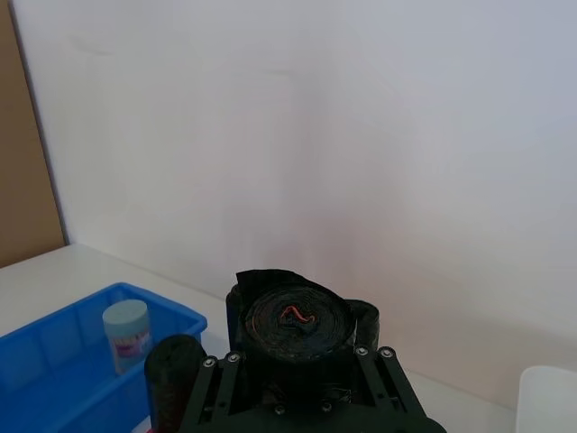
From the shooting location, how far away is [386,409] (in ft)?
0.387

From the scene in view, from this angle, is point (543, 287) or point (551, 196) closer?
point (551, 196)

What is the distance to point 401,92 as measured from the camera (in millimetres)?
352

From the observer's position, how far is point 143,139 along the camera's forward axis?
57.3 cm

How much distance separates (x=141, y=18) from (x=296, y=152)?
302 millimetres

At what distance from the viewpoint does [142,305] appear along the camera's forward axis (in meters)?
0.426

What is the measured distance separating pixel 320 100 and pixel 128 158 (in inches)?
14.78

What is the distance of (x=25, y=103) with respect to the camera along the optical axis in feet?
2.224

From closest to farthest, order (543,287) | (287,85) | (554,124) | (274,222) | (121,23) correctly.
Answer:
(554,124) < (543,287) < (287,85) < (274,222) < (121,23)

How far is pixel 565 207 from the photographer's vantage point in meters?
0.308

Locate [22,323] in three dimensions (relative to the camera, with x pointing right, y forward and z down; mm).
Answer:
(-398, 528, 160)

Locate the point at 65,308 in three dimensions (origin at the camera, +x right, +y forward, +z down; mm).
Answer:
(-280, 444, 115)

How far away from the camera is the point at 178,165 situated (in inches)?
21.69

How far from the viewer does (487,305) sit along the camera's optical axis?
14.57 inches

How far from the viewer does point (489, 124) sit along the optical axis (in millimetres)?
320

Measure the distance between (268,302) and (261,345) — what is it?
20 millimetres

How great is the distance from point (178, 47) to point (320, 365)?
483mm

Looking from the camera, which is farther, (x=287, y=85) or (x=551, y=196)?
(x=287, y=85)

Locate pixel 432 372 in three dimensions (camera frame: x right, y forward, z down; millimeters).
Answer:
(177, 429, 189)

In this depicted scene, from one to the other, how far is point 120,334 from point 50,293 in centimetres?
29.6

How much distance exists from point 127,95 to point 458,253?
0.526m

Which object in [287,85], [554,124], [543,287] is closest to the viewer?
[554,124]

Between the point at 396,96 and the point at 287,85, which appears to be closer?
the point at 396,96
